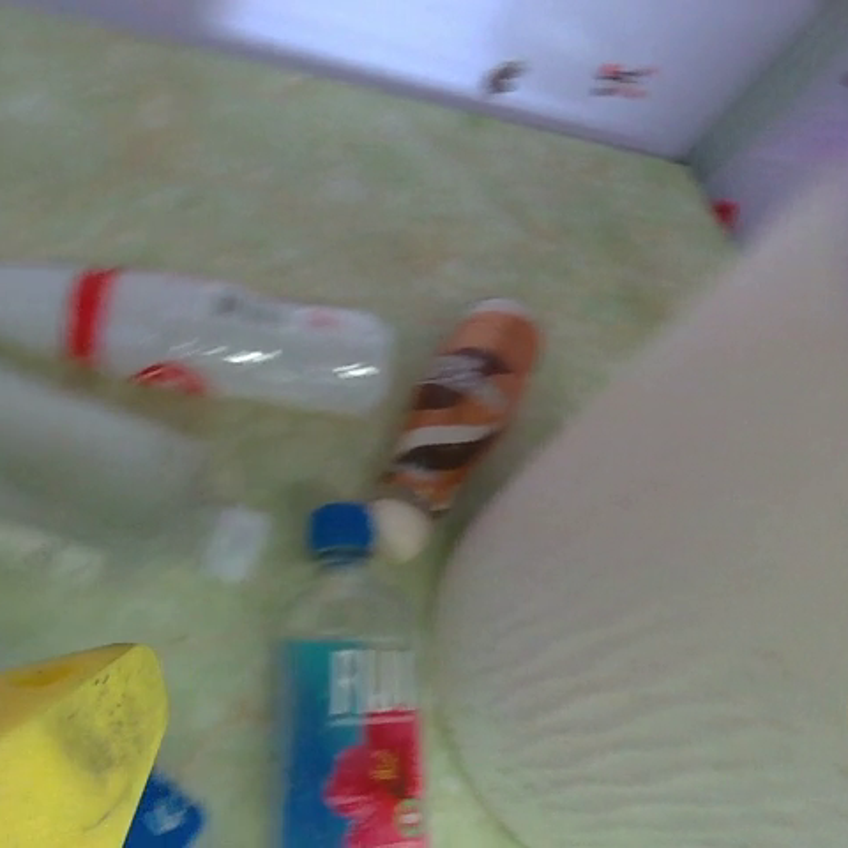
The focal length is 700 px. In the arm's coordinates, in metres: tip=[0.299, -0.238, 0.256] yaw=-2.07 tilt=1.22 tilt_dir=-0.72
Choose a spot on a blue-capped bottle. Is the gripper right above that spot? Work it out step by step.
Blue-capped bottle: at (350, 744)
Going straight down, the gripper lands at: (209, 807)
Offset right in the picture ≈ 0.046 m
Offset up in the picture ≈ 0.025 m
Picture right, in the arm's axes = (cos(yaw), sin(yaw)) = (cos(-2.07), sin(-2.07)) = (-0.479, -0.878)
Picture up, in the arm's axes = (-sin(yaw), cos(yaw)) = (0.878, -0.479)
Move = offset right × picture right + offset up × picture up = 0.046 × (-0.479, -0.878) + 0.025 × (0.878, -0.479) = (0.000, -0.052) m
Goal = tip + move = (0.299, -0.238) + (0.000, -0.052) = (0.299, -0.290) m
Distance to move = √(0.000² + (-0.052)²) = 0.052 m
Lined up (within 0.02 m)? 0.052 ≥ 0.02, so no
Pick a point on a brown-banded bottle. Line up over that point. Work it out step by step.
Brown-banded bottle: at (456, 407)
Going straight down, the gripper lands at: (209, 807)
Offset right in the picture ≈ 0.077 m
Offset up in the picture ≈ 0.196 m
Picture right, in the arm's axes = (cos(yaw), sin(yaw)) = (cos(-2.07), sin(-2.07)) = (-0.479, -0.878)
Picture up, in the arm's axes = (-sin(yaw), cos(yaw)) = (0.878, -0.479)
Move = offset right × picture right + offset up × picture up = 0.077 × (-0.479, -0.878) + 0.196 × (0.878, -0.479) = (0.135, -0.161) m
Goal = tip + move = (0.299, -0.238) + (0.135, -0.161) = (0.434, -0.399) m
Distance to move = √(0.135² + (-0.161)²) = 0.210 m
Lined up before moving (within 0.02 m)? 0.210 ≥ 0.02, so no
